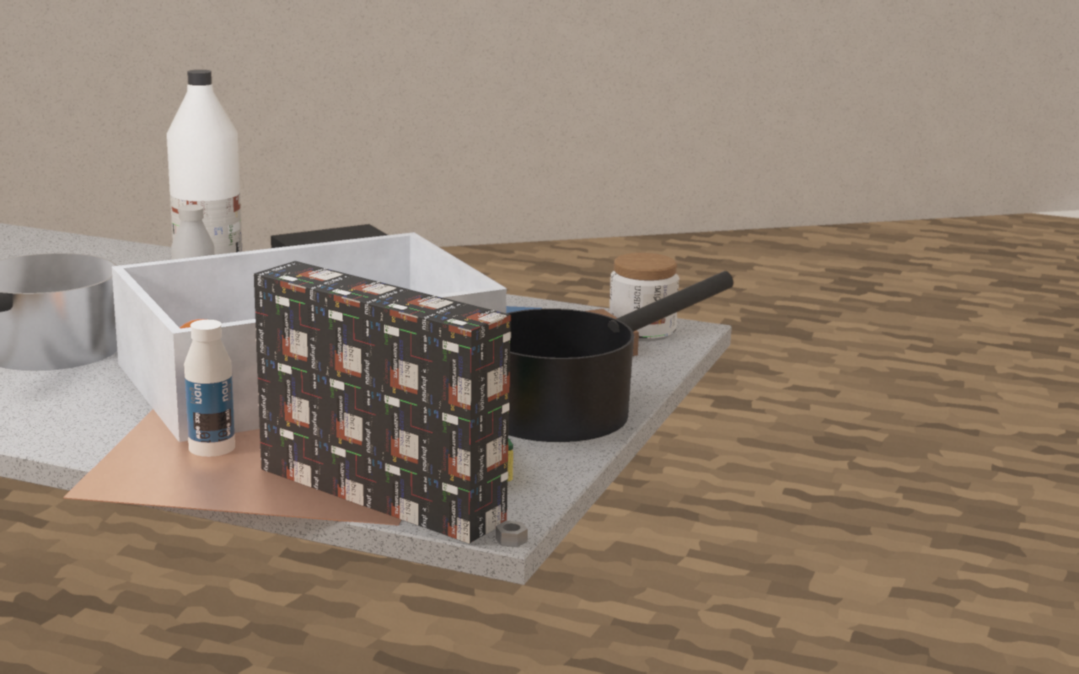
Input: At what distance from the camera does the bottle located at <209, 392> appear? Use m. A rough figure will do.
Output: Approx. 1.6 m
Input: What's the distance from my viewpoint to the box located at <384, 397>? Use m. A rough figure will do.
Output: Approx. 1.4 m
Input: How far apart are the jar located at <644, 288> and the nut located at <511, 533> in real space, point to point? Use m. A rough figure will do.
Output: Approx. 0.6 m
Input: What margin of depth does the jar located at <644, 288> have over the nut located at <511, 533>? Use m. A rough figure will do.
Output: Approx. 0.5 m
